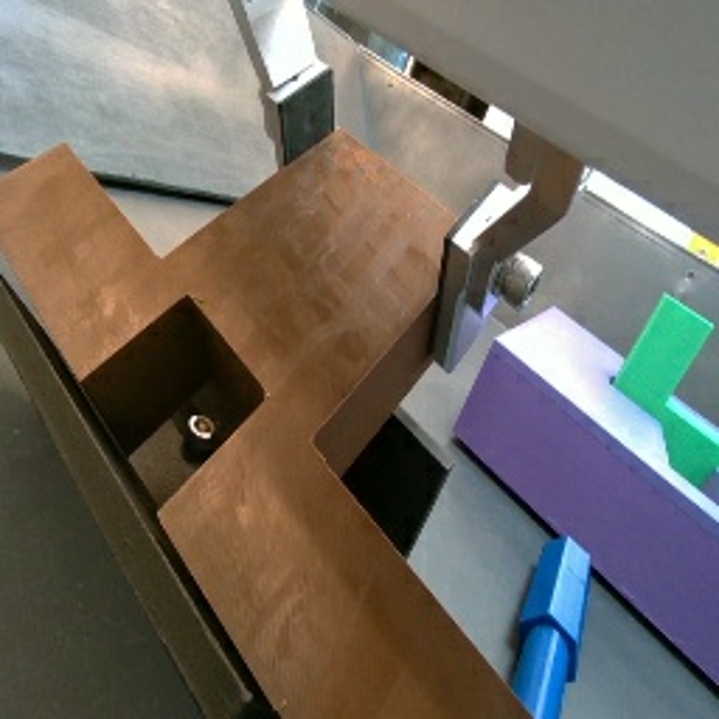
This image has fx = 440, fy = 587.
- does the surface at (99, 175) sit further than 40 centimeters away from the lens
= No.
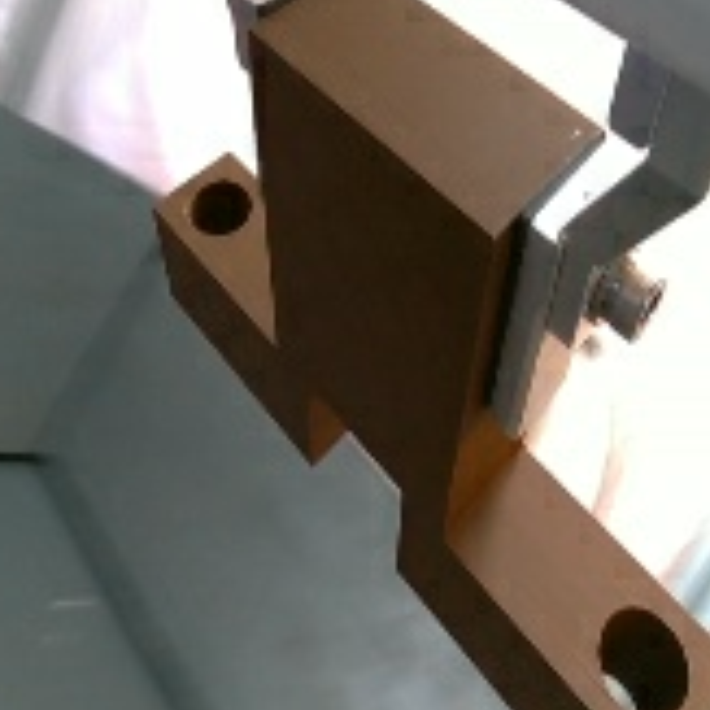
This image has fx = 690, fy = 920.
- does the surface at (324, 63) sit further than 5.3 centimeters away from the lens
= Yes.
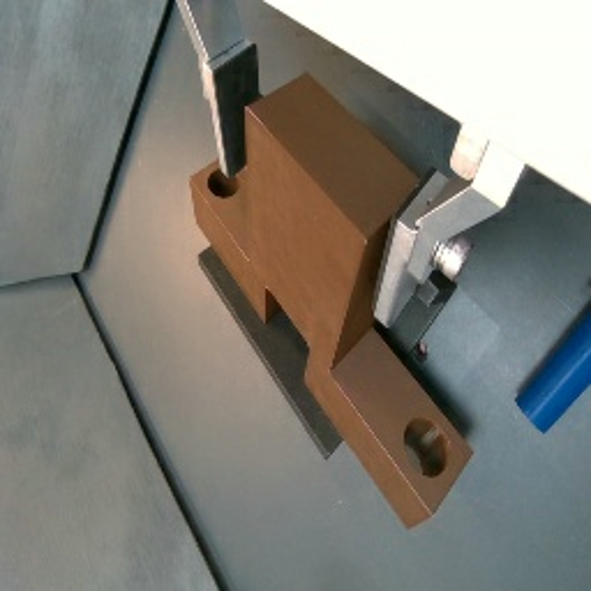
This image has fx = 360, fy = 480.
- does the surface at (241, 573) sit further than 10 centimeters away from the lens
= Yes.
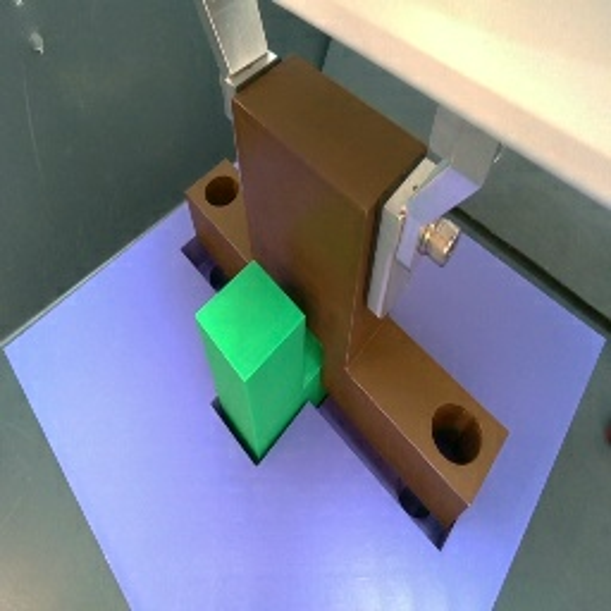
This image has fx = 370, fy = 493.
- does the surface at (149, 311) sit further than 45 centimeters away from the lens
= No.
